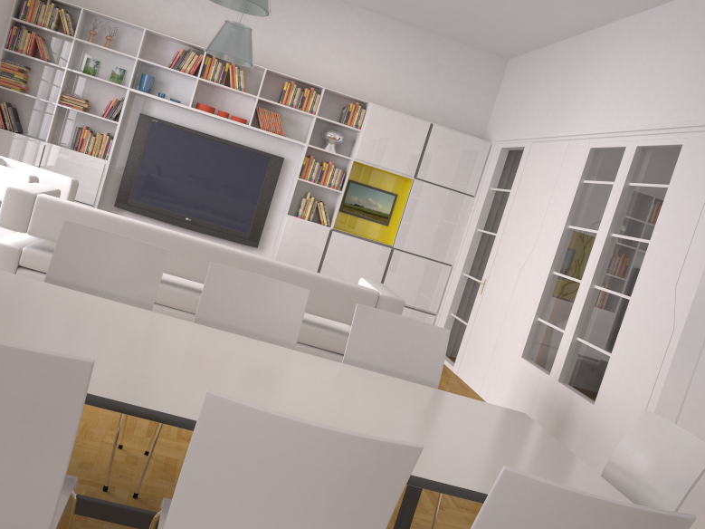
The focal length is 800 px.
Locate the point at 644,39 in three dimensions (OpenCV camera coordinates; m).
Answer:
(2.28, -1.76, 6.33)

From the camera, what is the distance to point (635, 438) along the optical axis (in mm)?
3139

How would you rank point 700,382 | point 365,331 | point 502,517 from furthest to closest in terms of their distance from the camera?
point 700,382
point 365,331
point 502,517

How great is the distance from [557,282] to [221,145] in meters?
4.16

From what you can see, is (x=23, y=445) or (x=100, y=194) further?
(x=100, y=194)

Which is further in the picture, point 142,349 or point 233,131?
point 233,131

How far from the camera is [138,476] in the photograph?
133 inches

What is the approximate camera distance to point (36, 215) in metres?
4.88

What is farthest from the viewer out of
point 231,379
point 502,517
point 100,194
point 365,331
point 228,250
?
point 100,194

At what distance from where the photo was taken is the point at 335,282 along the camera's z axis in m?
5.24

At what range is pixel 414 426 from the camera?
2.68m

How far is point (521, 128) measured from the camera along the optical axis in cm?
843

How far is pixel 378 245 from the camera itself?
30.0 feet

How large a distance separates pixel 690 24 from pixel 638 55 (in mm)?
643

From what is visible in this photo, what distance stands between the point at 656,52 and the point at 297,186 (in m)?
4.33

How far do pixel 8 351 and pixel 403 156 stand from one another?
7778 millimetres

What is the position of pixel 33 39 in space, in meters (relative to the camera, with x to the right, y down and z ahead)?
(-3.36, -2.36, 8.34)

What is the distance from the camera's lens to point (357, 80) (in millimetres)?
9260

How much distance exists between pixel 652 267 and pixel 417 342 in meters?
2.27

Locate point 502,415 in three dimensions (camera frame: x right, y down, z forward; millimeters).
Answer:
(613, 615, 3294)

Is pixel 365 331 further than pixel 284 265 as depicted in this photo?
No

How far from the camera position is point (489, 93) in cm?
952

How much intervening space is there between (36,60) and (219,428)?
7.77 m
